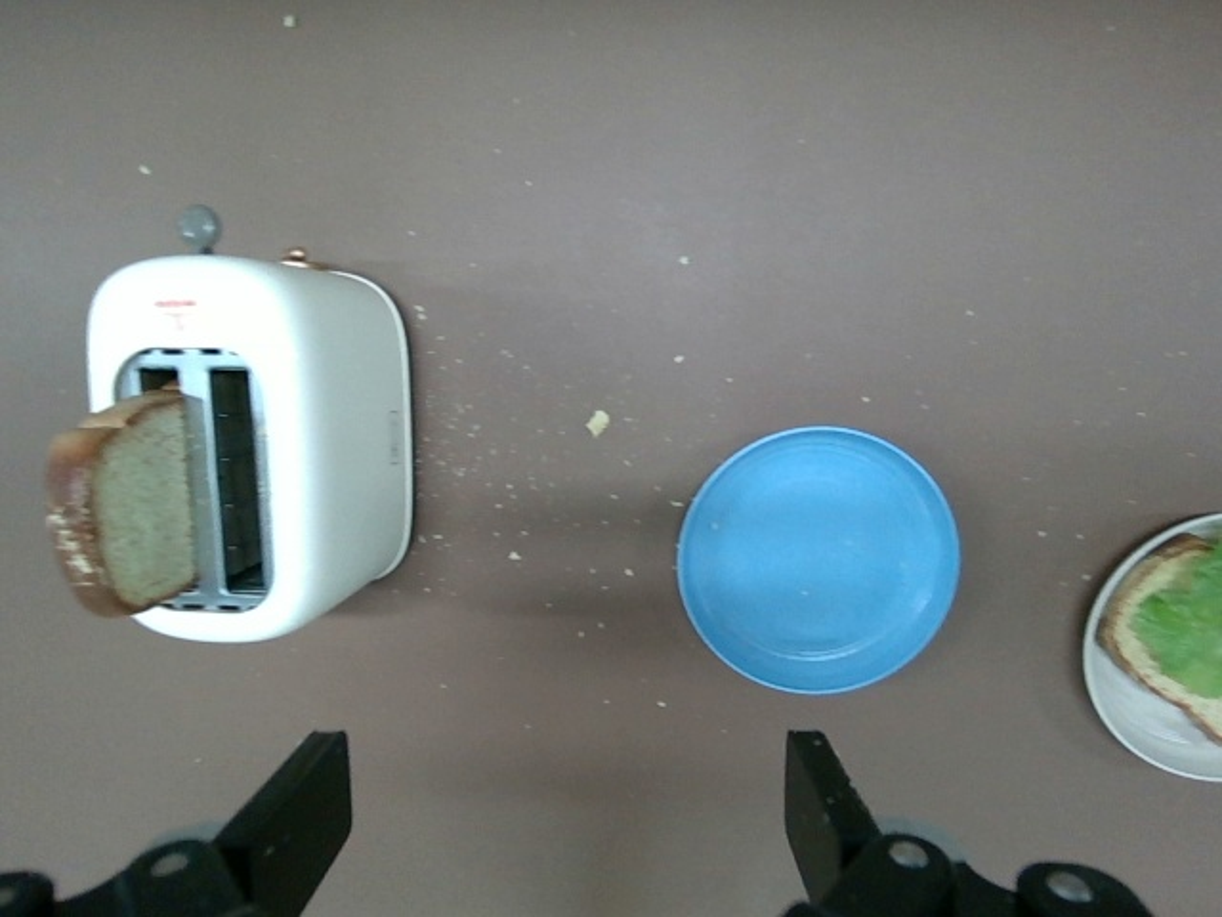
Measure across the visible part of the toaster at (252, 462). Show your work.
Physical span ≈ 21.2 cm
Opposite edges: (244, 259), (259, 639)
Span in the image = √((259 − 244)² + (639 − 259)²) = 380 px
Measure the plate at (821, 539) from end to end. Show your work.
Physical span ≈ 19.9 cm
Opposite edges: (678, 559), (959, 559)
Span in the image = 959 − 678 = 281 px
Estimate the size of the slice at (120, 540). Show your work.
Physical span ≈ 10.3 cm
Opposite edges: (112, 407), (125, 613)
Span in the image = √((125 − 112)² + (613 − 407)²) = 206 px
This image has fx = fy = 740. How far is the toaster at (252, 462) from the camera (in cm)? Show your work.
Depth = focal length × physical span / span in the image = 740 × 21.2 / 380 = 41.3 cm
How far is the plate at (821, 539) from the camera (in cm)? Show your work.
Depth = focal length × physical span / span in the image = 740 × 19.9 / 281 = 52.4 cm
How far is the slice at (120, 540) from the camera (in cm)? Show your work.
Depth = focal length × physical span / span in the image = 740 × 10.3 / 206 = 37.0 cm
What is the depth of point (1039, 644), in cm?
54.8
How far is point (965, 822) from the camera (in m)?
0.57
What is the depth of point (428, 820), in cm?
61.3
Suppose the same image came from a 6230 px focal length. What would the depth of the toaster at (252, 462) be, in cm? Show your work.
Depth = focal length × physical span / span in the image = 6230 × 21.2 / 380 = 347.6 cm
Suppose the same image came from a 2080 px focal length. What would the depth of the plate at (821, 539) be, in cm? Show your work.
Depth = focal length × physical span / span in the image = 2080 × 19.9 / 281 = 147.3 cm
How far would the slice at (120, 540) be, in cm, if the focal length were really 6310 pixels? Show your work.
Depth = focal length × physical span / span in the image = 6310 × 10.3 / 206 = 315.5 cm
